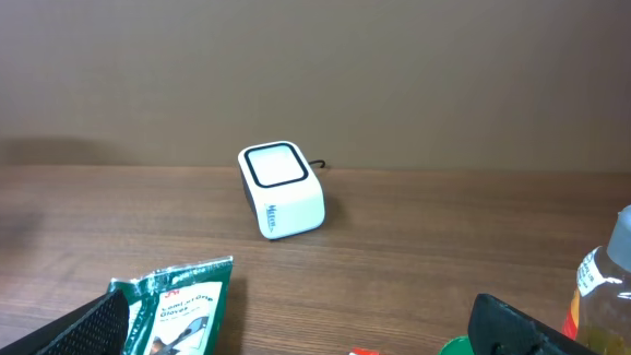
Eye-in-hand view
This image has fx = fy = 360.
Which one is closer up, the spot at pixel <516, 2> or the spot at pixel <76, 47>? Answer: The spot at pixel <516, 2>.
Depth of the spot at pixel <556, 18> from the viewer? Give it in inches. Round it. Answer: 20 inches.
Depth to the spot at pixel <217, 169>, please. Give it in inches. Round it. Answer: 26 inches.
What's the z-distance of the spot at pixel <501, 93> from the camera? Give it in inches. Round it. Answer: 22 inches.
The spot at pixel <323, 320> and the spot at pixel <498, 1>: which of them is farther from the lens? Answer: The spot at pixel <498, 1>.
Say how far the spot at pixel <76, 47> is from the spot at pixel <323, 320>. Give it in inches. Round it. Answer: 25 inches.
